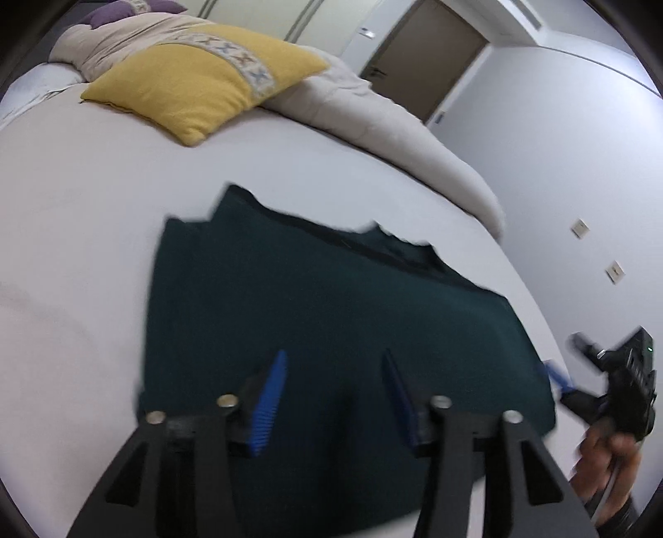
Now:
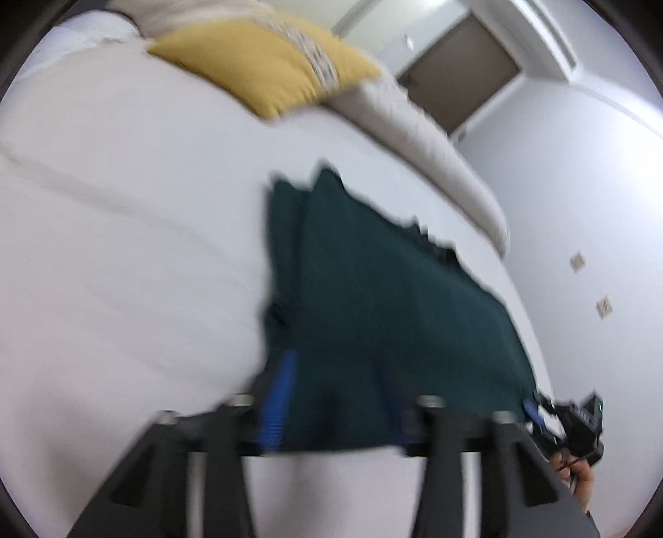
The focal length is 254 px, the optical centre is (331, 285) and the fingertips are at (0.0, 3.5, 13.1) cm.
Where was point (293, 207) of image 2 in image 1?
[188, 246]
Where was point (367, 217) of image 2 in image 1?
[295, 236]
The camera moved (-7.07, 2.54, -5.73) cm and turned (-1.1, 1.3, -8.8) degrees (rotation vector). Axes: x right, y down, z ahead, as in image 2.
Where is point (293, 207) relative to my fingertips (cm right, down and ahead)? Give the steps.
Match in image 1: (188, 246)
Lens distortion: too large to triangulate
Depth by eye ~ 21.2 cm
Right of the camera ~ -3.3 cm
Down from the camera ~ -6.9 cm
Offset = (right, down, depth) - fingertips = (-3.3, -6.9, 21.2) - (0.0, 3.5, 13.1) = (-3.3, -10.4, 8.1) cm
Between the fingers? no
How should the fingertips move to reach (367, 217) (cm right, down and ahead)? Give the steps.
Match in image 1: (295, 236)
Lens distortion: small
With the camera's turn undone = (295, 236) rotated by (1.1, -1.3, 8.8) degrees = (297, 225)
Parallax in x = 297 - 367 = -70 px
Pixels from centre = 297 - 331 = -34 px
Depth = (focal length * move right - pixels from centre * move ahead) / parallax = (254 * (-7.07) - (-34) * (-5.73)) / (-70) = (-1795.78 - 194.82) / (-70) = -1990.6 / (-70) = 28.4 cm
Right of the camera ~ 4.2 cm
Down from the camera ~ -7.9 cm
Offset = (right, down, depth) - fingertips = (4.2, -7.9, 28.4) - (0.0, 3.5, 13.1) = (4.2, -11.4, 15.3) cm
Between the fingers? no
